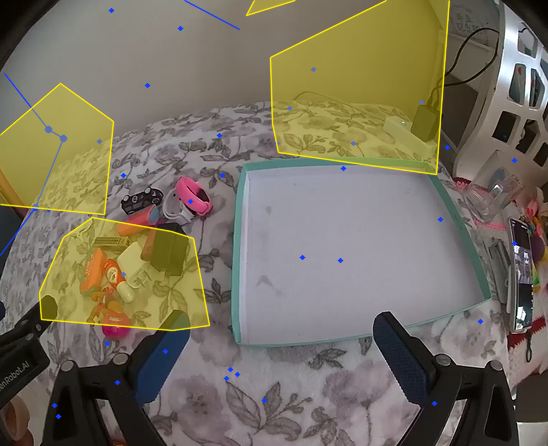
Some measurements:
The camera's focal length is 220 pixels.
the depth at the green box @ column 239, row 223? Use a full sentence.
The distance from the camera to the green box @ column 239, row 223 is 9.7 in.
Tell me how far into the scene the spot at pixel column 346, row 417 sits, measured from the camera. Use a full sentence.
The spot at pixel column 346, row 417 is at a depth of 5.4 in.
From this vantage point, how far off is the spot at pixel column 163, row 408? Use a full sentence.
The range from the camera to the spot at pixel column 163, row 408 is 5.8 in.
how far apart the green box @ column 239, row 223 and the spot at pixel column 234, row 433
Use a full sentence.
Measured in 3D, the distance from the green box @ column 239, row 223 to the spot at pixel column 234, row 433 is 8.8 in.
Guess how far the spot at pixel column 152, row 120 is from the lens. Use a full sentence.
The spot at pixel column 152, row 120 sits 21.7 in from the camera.
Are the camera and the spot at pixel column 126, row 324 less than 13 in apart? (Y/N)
Y
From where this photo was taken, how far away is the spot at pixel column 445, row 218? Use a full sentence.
Seen from the camera, the spot at pixel column 445, row 218 lies at a depth of 10.0 in.
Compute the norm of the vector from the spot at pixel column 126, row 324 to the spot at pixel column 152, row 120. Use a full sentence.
As the crow flies, the spot at pixel column 126, row 324 to the spot at pixel column 152, row 120 is 23.4 in.
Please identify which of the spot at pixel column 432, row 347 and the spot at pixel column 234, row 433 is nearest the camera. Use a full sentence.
For the spot at pixel column 432, row 347 versus the spot at pixel column 234, row 433, closer to the camera is the spot at pixel column 234, row 433.
